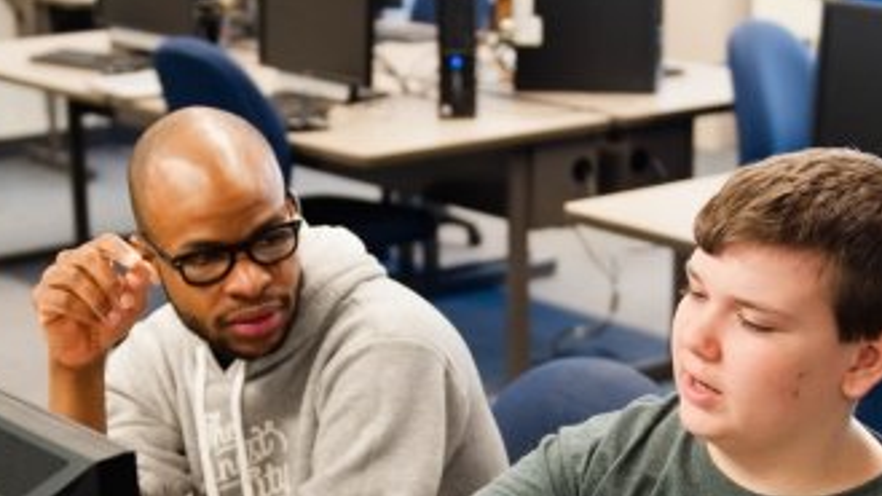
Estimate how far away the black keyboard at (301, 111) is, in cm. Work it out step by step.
Opposite edges: (271, 102), (335, 102)
Physical size: about 15.3 cm
Apparent size = 335 - 271 = 64 px
Focal length: about 2080 px
Distance = focal length * physical size / apparent size = 2080 * 15.3 / 64 = 497.2 cm
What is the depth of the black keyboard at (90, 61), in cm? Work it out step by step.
Opposite edges: (30, 59), (150, 63)
Physical size: about 33.8 cm
Apparent size = sqrt((150 - 30)^2 + (63 - 59)^2) = 120 px
Distance = focal length * physical size / apparent size = 2080 * 33.8 / 120 = 585.9 cm
